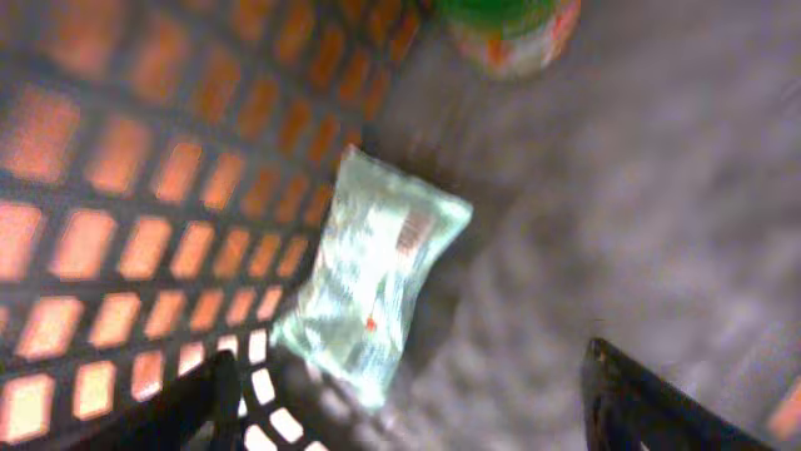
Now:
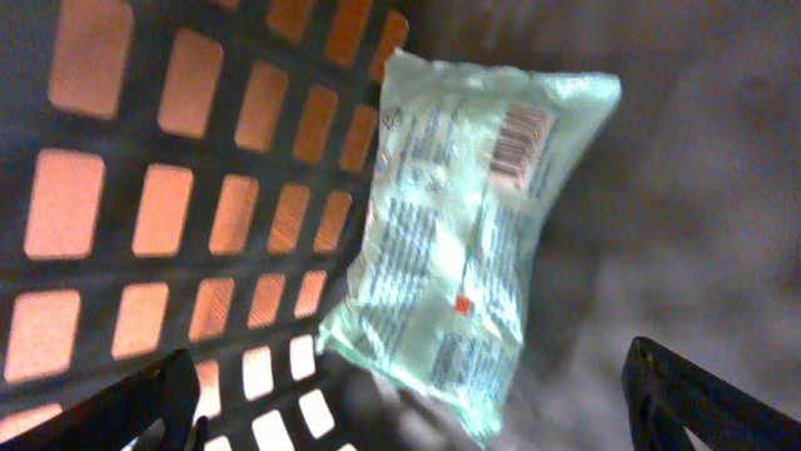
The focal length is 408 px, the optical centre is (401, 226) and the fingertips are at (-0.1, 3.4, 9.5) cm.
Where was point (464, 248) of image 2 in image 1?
[375, 291]
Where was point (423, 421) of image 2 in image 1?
[335, 395]
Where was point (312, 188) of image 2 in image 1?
[282, 237]
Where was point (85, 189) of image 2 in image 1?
[151, 238]
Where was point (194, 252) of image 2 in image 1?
[204, 276]
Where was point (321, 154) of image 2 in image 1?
[293, 216]
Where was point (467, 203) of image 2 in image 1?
[380, 264]
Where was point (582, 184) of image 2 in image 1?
[449, 259]
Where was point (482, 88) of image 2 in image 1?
[397, 194]
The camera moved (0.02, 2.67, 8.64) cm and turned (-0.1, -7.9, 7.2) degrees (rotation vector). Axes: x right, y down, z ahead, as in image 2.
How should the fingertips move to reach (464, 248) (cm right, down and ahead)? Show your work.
In image 1: (375, 291)
Lens distortion: small
Without the rotation = (375, 291) rotated by (0.1, 7.9, -7.2) degrees = (440, 290)
Shift in y = 290 − 248 = 42 px
Pixels from centre = 290 − 226 = 64 px
Depth = (focal length × move down − pixels from centre × move ahead) / shift = (408 × 2.67 − 64 × 8.64) / 42 = (1089.36 − 552.96) / 42 = 536.4 / 42 = 12.8 cm
Right of the camera = (x − centre x) × depth / focal length = (464 − 401) × 12.8 / 408 = 2.0 cm
Down from the camera = (y − centre y) × depth / focal length = (248 − 226) × 12.8 / 408 = 0.7 cm
Offset = (right, down, depth) − fingertips = (2.0, 0.7, 12.8) − (-0.1, 3.4, 9.5) = (2.1, -2.7, 3.3) cm
Between the fingers? no
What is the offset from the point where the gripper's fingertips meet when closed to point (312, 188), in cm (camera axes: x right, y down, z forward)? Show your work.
In image 1: (282, 237)
Lens distortion: small
Without the rotation = (282, 237) rotated by (0.1, 7.9, -7.2) degrees = (343, 247)
Shift in y = 247 − 188 = 59 px
Pixels from centre = 247 − 226 = 21 px
Depth = (focal length × move down − pixels from centre × move ahead) / shift = (408 × 2.67 − 21 × 8.64) / 59 = (1089.36 − 181.44) / 59 = 907.92 / 59 = 15.4 cm
Right of the camera = (x − centre x) × depth / focal length = (312 − 401) × 15.4 / 408 = -3.4 cm
Down from the camera = (y − centre y) × depth / focal length = (188 − 226) × 15.4 / 408 = -1.4 cm
Offset = (right, down, depth) − fingertips = (-3.4, -1.4, 15.4) − (-0.1, 3.4, 9.5) = (-3.3, -4.8, 5.9) cm
Between the fingers? no
